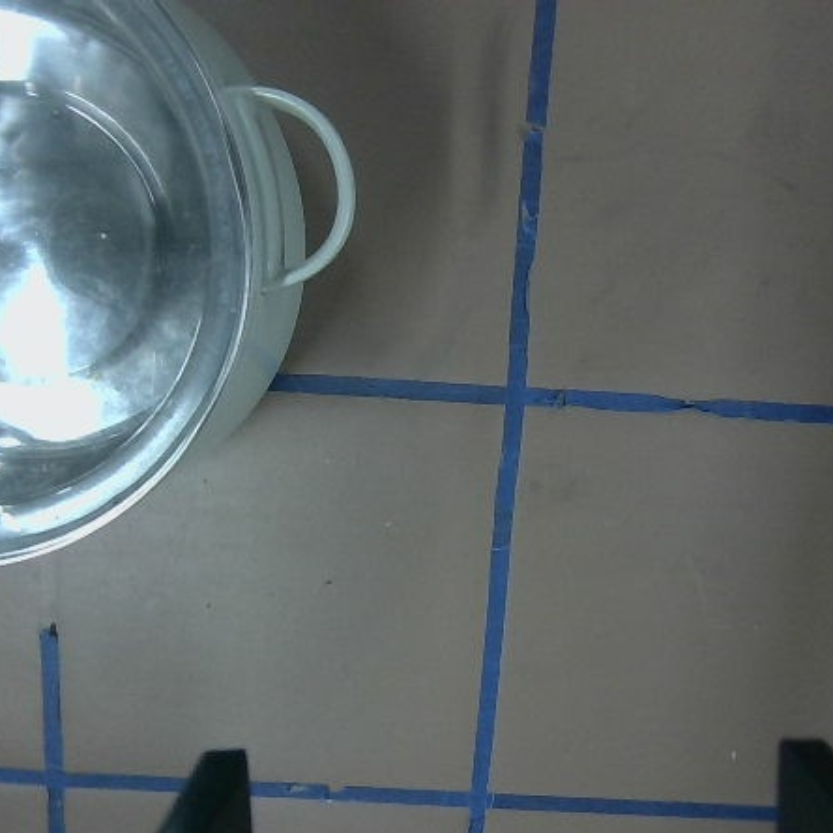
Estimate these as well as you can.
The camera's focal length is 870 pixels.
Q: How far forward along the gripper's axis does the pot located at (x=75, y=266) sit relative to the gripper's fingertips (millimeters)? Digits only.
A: 240
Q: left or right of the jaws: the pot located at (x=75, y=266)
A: left
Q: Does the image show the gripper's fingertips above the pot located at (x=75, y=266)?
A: no
